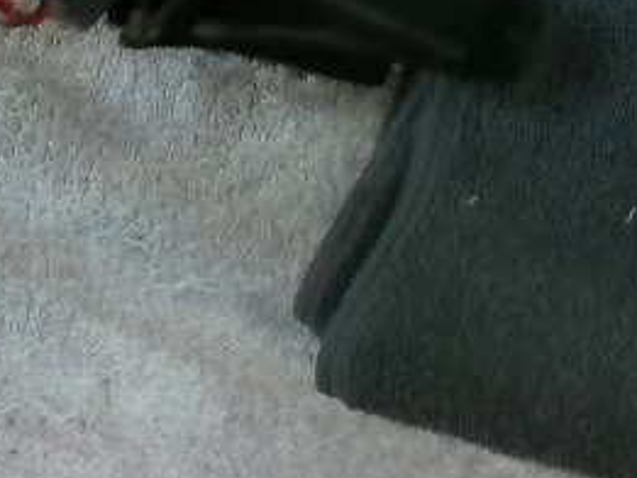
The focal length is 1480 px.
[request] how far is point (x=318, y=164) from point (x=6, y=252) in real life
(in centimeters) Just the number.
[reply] 9.4
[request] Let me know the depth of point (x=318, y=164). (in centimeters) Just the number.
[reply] 39.7
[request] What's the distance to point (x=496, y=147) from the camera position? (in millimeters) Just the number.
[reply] 369
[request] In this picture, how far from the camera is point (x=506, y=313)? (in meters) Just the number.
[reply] 0.353
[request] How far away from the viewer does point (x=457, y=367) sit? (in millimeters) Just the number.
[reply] 353
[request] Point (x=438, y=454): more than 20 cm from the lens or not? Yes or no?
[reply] yes
